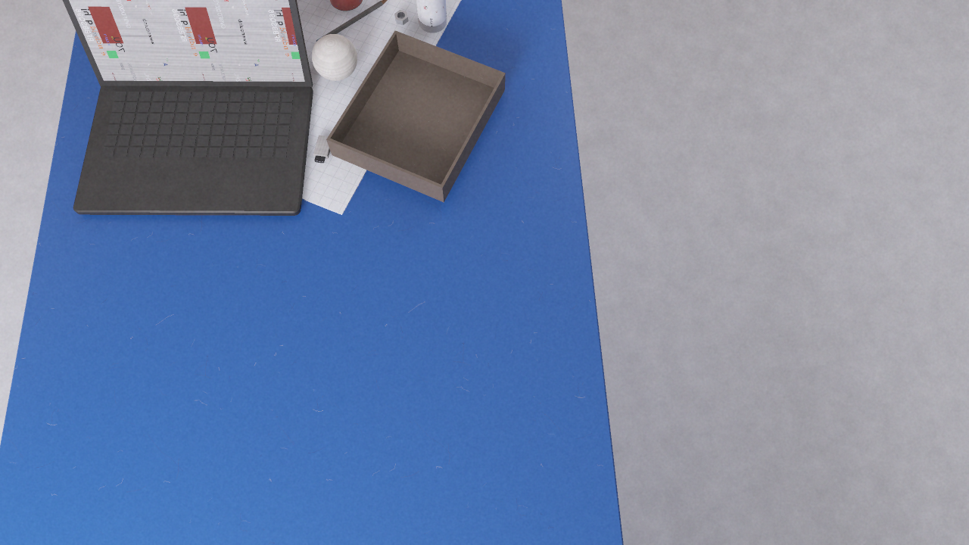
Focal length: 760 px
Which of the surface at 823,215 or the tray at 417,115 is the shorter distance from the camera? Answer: The tray at 417,115.
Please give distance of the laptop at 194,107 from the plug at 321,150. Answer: About 20.2 centimetres.
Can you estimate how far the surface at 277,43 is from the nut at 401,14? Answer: About 21.5 centimetres.
